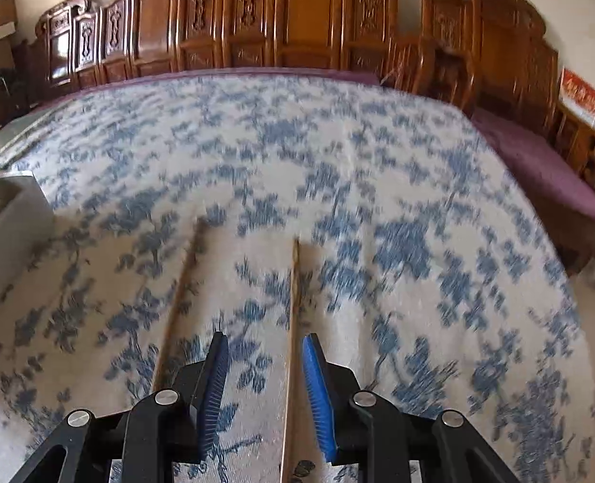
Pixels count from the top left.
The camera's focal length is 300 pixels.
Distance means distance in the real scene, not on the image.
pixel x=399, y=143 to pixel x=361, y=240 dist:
196 millimetres
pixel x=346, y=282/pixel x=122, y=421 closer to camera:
pixel x=122, y=421
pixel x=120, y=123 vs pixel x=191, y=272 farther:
pixel x=120, y=123
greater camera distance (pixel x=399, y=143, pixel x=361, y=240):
pixel x=399, y=143
